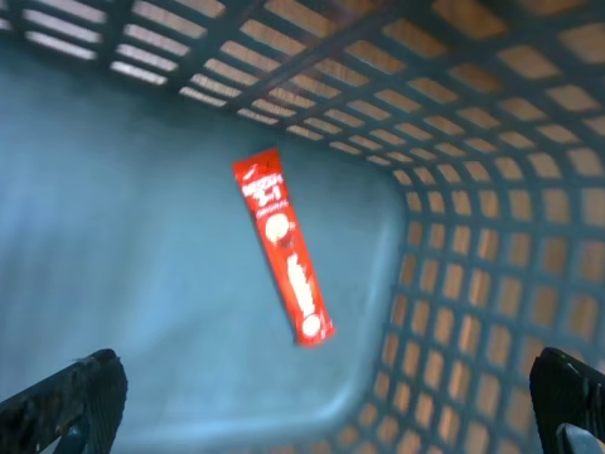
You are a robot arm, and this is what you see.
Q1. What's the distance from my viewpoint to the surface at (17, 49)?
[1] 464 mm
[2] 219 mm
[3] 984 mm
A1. 2

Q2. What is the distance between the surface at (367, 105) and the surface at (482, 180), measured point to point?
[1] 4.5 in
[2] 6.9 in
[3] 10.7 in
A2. 1

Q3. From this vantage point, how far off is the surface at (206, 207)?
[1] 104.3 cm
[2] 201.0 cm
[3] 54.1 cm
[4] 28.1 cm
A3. 4

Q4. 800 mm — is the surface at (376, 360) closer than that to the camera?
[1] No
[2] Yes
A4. 2

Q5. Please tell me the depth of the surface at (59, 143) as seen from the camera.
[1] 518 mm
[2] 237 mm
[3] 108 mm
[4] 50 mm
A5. 2

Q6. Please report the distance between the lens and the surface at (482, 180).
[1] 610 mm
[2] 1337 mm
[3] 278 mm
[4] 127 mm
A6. 3

